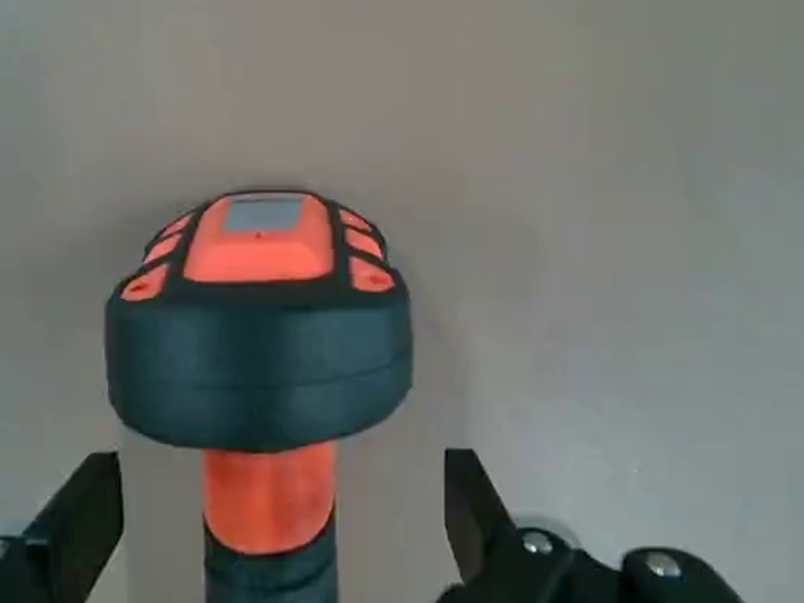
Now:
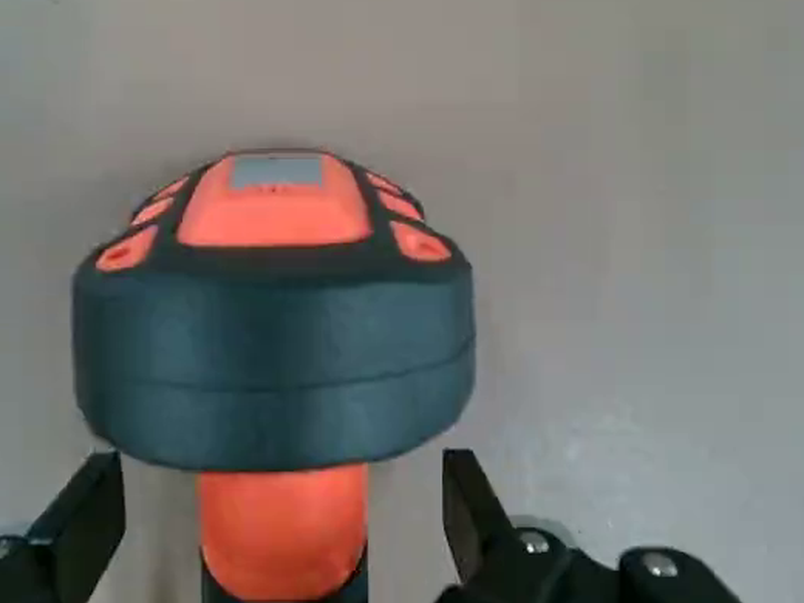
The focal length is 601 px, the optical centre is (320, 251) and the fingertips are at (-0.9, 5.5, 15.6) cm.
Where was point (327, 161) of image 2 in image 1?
[307, 203]
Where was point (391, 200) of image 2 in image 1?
[356, 236]
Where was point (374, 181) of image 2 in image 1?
[345, 218]
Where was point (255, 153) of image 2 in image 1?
[247, 194]
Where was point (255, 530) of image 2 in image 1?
[245, 501]
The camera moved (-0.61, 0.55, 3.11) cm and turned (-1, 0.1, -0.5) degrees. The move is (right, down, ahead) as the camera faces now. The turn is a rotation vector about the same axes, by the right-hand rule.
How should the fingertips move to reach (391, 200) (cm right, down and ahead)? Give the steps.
In image 1: (356, 236)
Lens distortion: small
Corrected for the turn = (356, 236) rotated by (1, -0.1, 0.5) degrees = (355, 226)
Disparity in x = 355 - 391 = -36 px
Pixels from centre = 355 - 320 = 35 px
Depth = (focal length * move right - pixels from centre * move ahead) / disparity = (601 * (-0.61) - 35 * 3.11) / (-36) = (-366.61 - 108.85) / (-36) = -475.46 / (-36) = 13.2 cm
Right of the camera = (x - centre x) * depth / focal length = (391 - 320) * 13.2 / 601 = 1.6 cm
Down from the camera = (y - centre y) * depth / focal length = (200 - 251) * 13.2 / 601 = -1.1 cm
From the fingertips = (right, down, depth) - fingertips = (1.6, -1.1, 13.2) - (-0.9, 5.5, 15.6) = (2.5, -6.6, -2.4) cm
Between the fingers? no
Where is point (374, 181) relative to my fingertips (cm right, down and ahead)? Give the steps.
In image 1: (345, 218)
Lens distortion: small
Corrected for the turn = (345, 218) rotated by (1, -0.1, 0.5) degrees = (344, 208)
Disparity in x = 344 - 374 = -30 px
Pixels from centre = 344 - 320 = 24 px
Depth = (focal length * move right - pixels from centre * move ahead) / disparity = (601 * (-0.61) - 24 * 3.11) / (-30) = (-366.61 - 74.64) / (-30) = -441.25 / (-30) = 14.7 cm
Right of the camera = (x - centre x) * depth / focal length = (374 - 320) * 14.7 / 601 = 1.3 cm
Down from the camera = (y - centre y) * depth / focal length = (181 - 251) * 14.7 / 601 = -1.7 cm
From the fingertips = (right, down, depth) - fingertips = (1.3, -1.7, 14.7) - (-0.9, 5.5, 15.6) = (2.2, -7.2, -0.9) cm
Between the fingers? no
